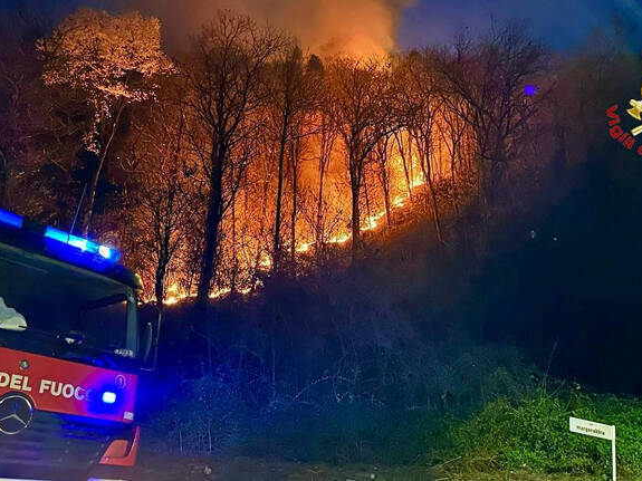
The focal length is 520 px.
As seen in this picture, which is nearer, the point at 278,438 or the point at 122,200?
the point at 278,438

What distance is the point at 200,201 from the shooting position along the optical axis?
21885 mm

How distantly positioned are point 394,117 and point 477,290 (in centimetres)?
1191

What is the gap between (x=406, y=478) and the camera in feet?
24.6

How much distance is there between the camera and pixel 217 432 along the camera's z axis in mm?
9443

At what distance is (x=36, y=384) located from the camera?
3754mm

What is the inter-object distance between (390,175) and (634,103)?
48.1ft

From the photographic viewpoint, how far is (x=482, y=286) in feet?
69.8

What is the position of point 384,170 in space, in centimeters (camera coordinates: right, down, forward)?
(402, -445, 3272)

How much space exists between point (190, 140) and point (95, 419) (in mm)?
20869

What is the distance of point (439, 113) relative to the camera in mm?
32102

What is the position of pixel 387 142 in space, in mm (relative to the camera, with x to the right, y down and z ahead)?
(4223, -6195, 32629)

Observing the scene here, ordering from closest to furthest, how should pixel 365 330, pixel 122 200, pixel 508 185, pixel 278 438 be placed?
pixel 278 438
pixel 365 330
pixel 122 200
pixel 508 185

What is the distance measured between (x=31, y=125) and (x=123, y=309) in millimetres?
16359

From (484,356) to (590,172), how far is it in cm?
1673

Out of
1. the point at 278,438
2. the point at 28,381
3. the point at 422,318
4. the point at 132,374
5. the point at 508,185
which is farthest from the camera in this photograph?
the point at 508,185

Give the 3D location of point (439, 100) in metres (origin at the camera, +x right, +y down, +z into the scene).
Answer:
(7.02, -8.28, 30.71)

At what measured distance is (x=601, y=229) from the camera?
22.5m

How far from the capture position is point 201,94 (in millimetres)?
21807

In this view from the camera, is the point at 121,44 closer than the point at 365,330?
No

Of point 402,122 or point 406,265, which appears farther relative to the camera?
point 402,122

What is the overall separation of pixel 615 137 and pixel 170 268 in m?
21.8

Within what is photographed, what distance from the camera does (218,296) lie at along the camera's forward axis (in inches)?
748
